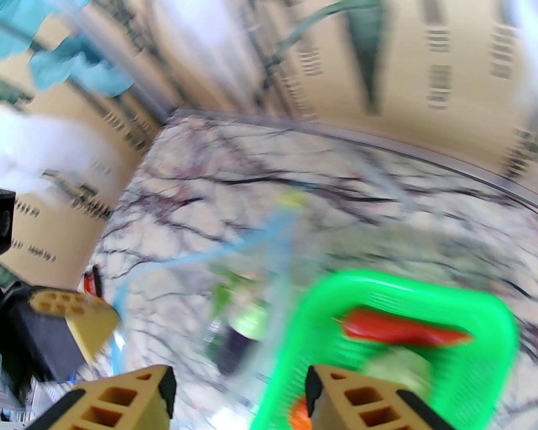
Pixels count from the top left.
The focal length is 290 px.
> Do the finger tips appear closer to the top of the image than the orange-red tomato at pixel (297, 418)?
yes
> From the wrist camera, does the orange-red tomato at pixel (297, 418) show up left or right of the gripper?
right
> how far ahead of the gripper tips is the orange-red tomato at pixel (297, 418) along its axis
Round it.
roughly 2 in
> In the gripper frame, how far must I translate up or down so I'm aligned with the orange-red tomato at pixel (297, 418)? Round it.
9 in down
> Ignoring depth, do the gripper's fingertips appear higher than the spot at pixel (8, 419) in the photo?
yes
